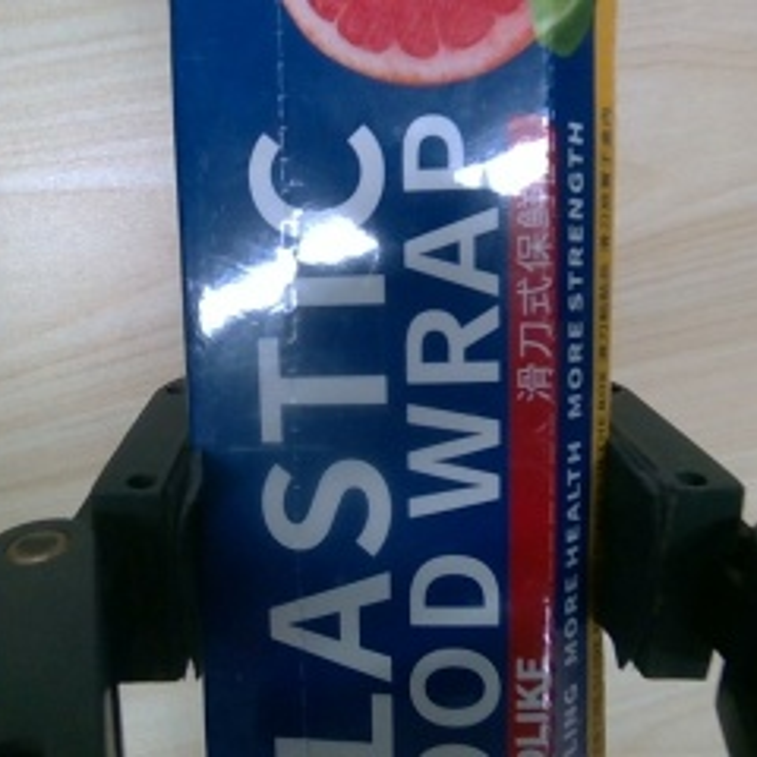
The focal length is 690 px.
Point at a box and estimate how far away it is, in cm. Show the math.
Pixel: (399, 130)
Endpoints: (190, 378), (607, 378)
Apparent span = 607 - 190 = 417 px
True span ≈ 4.8 cm
Distance from the camera = focal length * true span / apparent span = 690 * 4.8 / 417 = 7.9 cm
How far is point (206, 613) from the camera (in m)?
0.082
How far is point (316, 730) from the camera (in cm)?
8.1
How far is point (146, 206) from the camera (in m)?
0.169
